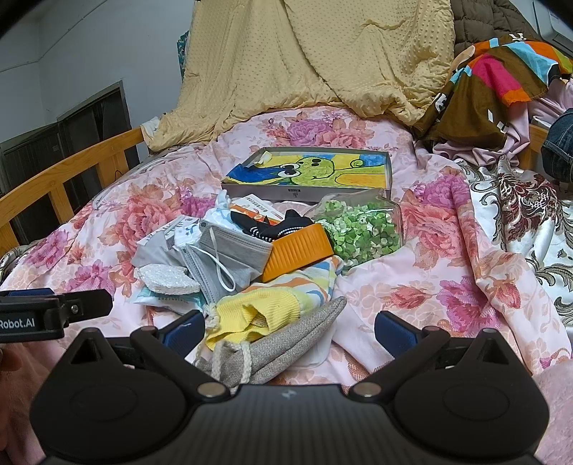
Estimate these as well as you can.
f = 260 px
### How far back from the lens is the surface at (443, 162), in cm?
Roughly 50.7 centimeters

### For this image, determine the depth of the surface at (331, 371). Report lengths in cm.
Roughly 22.3 centimeters

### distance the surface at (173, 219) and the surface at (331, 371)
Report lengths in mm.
Roughly 397 millimeters

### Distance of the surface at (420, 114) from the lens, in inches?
Roughly 25.0 inches

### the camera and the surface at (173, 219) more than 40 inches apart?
No

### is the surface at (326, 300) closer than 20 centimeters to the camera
No

